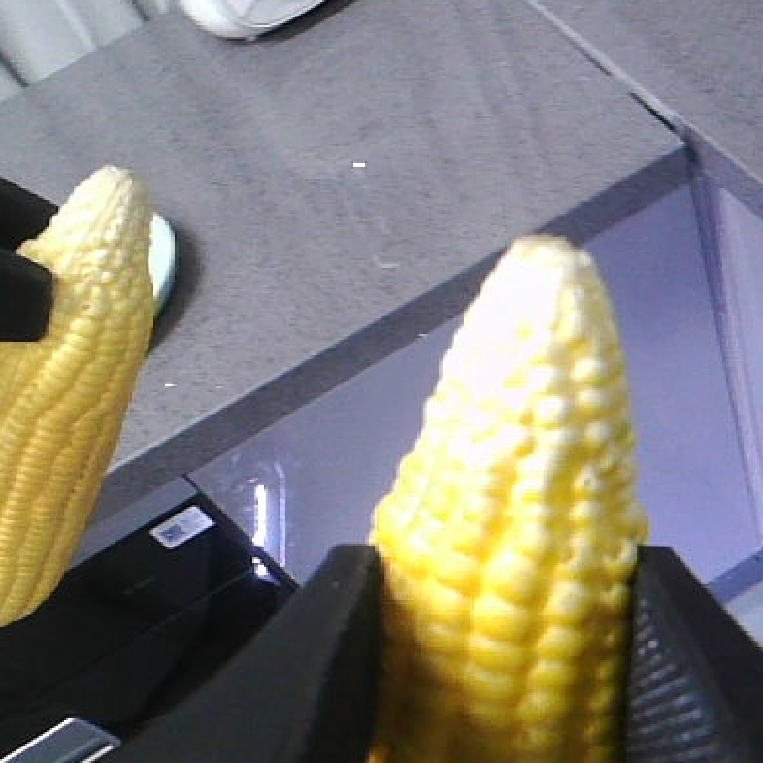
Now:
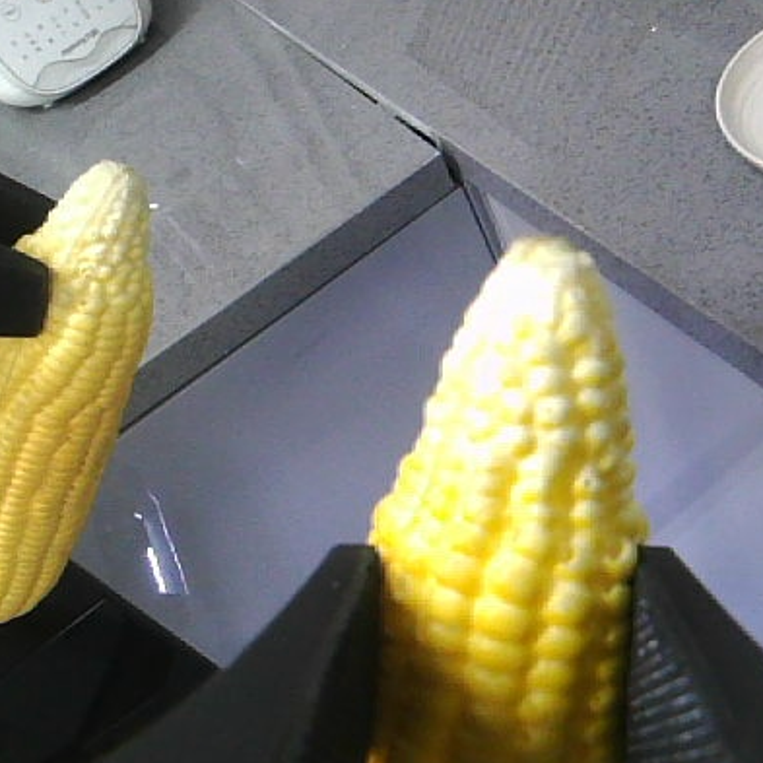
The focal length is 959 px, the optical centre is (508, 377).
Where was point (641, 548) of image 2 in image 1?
on the gripper
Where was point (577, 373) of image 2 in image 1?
moved
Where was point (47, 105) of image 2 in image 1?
[251, 39]
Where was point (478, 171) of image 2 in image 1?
[727, 170]
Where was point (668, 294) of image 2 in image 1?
out of view
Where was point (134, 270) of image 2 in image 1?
moved
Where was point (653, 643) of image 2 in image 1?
on the gripper
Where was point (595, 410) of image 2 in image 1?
moved
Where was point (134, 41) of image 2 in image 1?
out of view
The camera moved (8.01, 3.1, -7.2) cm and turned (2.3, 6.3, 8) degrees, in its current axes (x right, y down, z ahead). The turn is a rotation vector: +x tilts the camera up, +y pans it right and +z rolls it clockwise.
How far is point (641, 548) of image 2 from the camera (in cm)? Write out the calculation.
Same point in image 1: it moves with the camera, so can't triangulate
Estimated depth ≈ 11.3 cm
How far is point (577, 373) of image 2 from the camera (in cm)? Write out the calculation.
Same point in image 1: it moved, so can't triangulate
Estimated depth ≈ 10.6 cm
